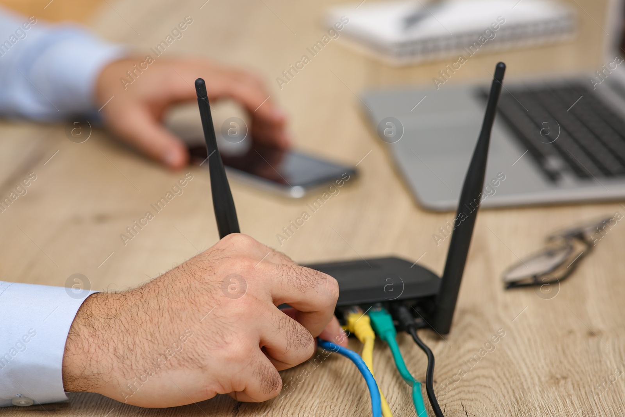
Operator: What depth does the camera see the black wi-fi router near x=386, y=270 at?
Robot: about 51.3 centimeters
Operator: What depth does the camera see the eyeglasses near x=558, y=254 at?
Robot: about 56.4 centimeters
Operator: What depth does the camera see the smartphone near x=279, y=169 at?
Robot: about 68.3 centimeters
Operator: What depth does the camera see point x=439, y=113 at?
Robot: about 76.4 centimeters
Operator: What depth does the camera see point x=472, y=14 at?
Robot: about 98.4 centimeters
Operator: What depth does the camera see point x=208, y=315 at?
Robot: about 43.6 centimeters
